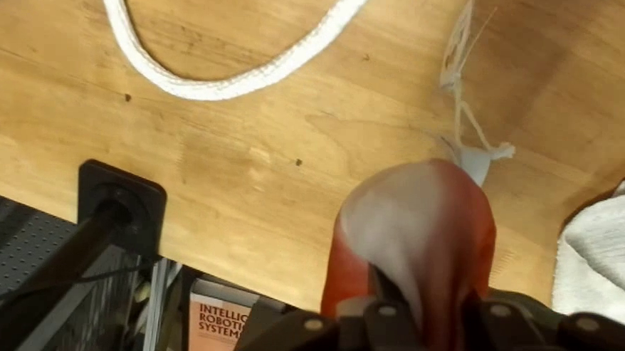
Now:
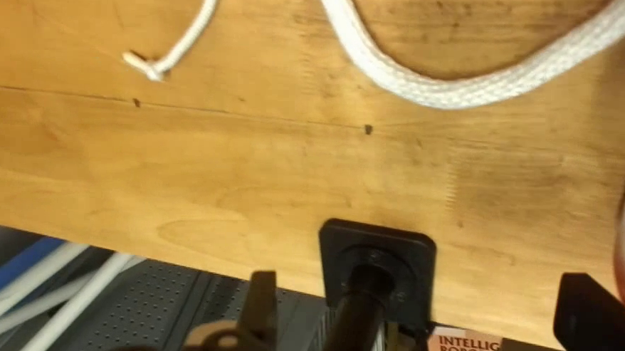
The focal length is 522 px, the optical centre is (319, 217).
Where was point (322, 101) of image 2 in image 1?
[96, 68]
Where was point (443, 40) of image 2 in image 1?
[183, 52]
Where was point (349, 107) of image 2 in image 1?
[115, 78]
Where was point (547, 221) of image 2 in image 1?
[239, 189]
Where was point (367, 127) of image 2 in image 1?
[127, 95]
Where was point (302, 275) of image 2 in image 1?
[61, 202]
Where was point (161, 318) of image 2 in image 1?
out of view
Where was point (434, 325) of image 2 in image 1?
[161, 258]
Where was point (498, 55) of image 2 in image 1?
[215, 71]
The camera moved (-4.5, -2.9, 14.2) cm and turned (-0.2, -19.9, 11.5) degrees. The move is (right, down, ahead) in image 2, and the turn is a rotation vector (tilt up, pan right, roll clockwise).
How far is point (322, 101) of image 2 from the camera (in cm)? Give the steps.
Match in image 1: (96, 68)
Lens distortion: small
Corrected for the turn = (96, 68) rotated by (0.2, 19.9, -11.5) degrees = (266, 105)
Shift in x = 266 - 322 = -56 px
Pixels from centre = 266 - 319 = -53 px
Depth = (focal length · move right - pixels from centre · move ahead) / shift = (522 · (-4.5) - (-53) · 14.2) / (-56) = (-2349 - (-752.6)) / (-56) = -1596.4 / (-56) = 28.5 cm
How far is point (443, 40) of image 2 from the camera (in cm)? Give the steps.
Match in image 1: (183, 52)
Lens distortion: small
Corrected for the turn = (183, 52) rotated by (0.2, 19.9, -11.5) degrees = (337, 68)
Shift in x = 337 - 443 = -106 px
Pixels from centre = 337 - 319 = 18 px
Depth = (focal length · move right - pixels from centre · move ahead) / shift = (522 · (-4.5) - 18 · 14.2) / (-106) = (-2349 - 255.6) / (-106) = -2604.6 / (-106) = 24.6 cm
